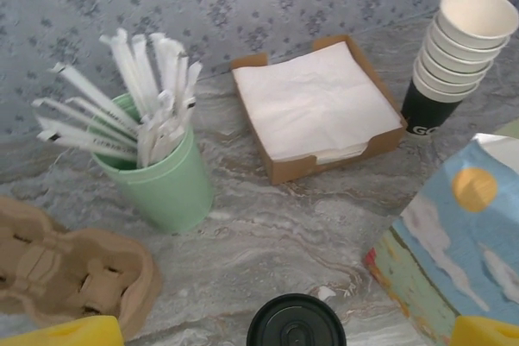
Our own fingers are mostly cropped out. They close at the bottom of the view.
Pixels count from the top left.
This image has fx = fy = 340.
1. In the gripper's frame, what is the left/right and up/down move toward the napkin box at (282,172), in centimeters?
0.3 to the left, then 8.7 down
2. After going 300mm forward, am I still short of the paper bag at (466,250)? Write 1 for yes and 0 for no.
0
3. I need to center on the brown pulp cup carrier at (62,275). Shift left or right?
left
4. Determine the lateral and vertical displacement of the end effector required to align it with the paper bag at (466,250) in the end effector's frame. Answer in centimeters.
13.2 to the right, then 6.1 down
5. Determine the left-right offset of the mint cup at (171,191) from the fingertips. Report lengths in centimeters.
12.6 to the left
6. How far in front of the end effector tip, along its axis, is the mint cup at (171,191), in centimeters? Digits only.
27.8
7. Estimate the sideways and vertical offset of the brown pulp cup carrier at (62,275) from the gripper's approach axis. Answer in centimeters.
22.5 to the left, then 13.7 down
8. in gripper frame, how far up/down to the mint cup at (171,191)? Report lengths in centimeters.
7.5 down
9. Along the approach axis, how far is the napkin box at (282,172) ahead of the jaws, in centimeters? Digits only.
37.9
